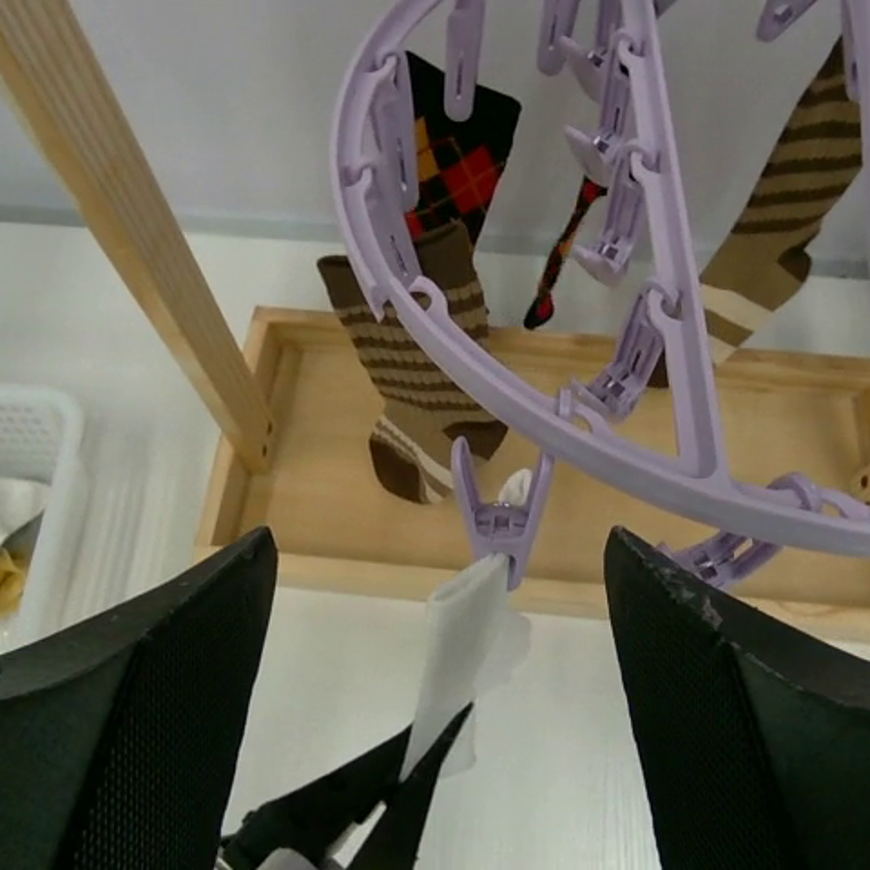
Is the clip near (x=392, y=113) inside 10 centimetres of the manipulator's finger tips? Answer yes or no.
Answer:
no
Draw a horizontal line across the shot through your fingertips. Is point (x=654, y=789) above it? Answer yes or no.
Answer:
no
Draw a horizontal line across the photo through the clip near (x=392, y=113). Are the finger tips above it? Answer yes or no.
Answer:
no
